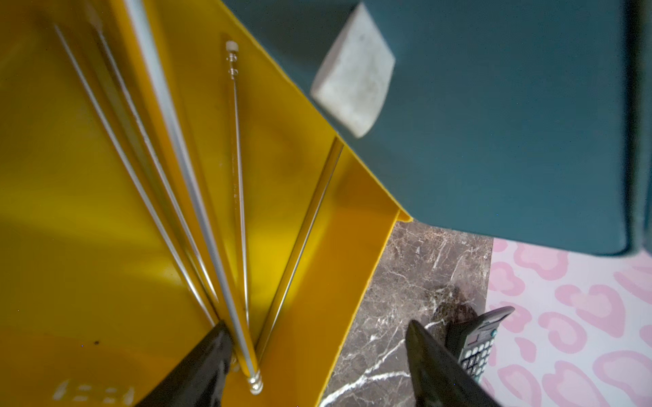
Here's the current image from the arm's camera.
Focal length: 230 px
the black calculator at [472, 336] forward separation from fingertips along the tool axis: 5.5 inches
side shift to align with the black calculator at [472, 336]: 8.3 inches to the right
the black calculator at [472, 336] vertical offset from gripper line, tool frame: 8.1 inches down
